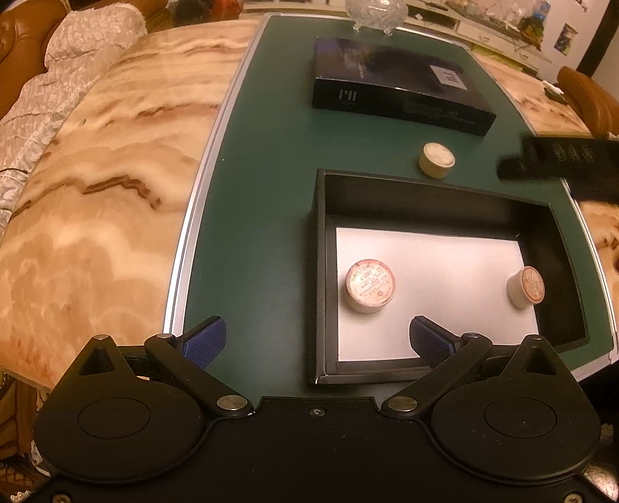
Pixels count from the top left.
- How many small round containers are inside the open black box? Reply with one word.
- Two
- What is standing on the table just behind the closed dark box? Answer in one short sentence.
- A clear glass bowl is standing behind the closed dark box.
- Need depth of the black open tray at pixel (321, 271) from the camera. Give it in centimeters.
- 18.5 cm
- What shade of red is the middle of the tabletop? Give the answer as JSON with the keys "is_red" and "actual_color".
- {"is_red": false, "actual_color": "dark green"}
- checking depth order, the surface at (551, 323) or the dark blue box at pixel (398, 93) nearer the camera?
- the surface at (551, 323)
